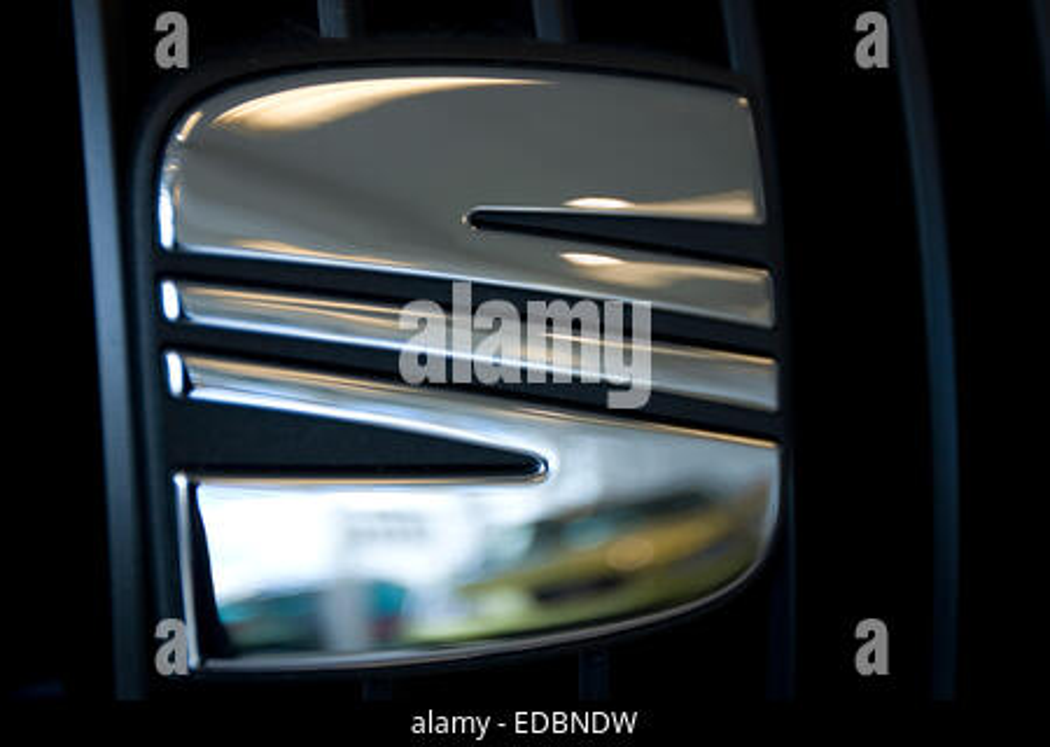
Query: Any idea how wide the glossy metal badge seen at (416, 220) is (inches)? A rough figure will do.
Result: 4
